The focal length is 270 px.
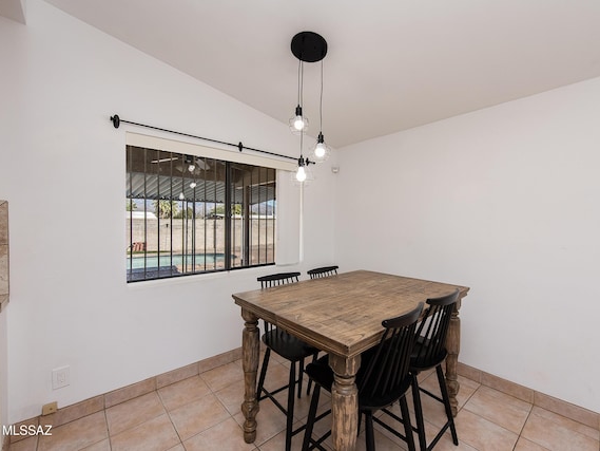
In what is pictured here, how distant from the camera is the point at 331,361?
121 cm

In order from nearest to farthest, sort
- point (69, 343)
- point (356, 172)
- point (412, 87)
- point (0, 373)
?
point (0, 373) → point (69, 343) → point (412, 87) → point (356, 172)

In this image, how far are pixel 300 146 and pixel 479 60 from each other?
6.02 feet

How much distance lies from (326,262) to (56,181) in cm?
282

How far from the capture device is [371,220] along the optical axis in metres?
3.21

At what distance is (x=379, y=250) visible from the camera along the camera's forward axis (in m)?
3.13

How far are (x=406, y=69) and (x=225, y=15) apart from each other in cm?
133

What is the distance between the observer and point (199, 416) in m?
1.93

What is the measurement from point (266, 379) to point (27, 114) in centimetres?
262

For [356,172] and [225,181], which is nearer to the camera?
[225,181]

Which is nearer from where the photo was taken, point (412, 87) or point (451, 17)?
point (451, 17)

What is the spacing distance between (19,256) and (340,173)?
124 inches

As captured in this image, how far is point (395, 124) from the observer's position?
9.14ft

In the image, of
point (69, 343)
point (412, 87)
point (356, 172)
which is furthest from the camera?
point (356, 172)

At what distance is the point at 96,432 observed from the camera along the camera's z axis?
1.76 metres

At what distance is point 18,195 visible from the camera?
5.50 ft

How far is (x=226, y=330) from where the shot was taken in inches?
104

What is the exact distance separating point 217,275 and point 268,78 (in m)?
1.84

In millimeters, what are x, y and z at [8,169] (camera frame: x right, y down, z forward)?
(-1797, -346, 1646)

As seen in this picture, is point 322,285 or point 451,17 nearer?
point 451,17

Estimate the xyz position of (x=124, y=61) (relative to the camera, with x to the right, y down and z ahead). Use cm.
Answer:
(-134, -125, 204)

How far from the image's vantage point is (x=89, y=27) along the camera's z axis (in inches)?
74.7

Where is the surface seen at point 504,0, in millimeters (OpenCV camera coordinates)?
(1083, -1189, 1436)
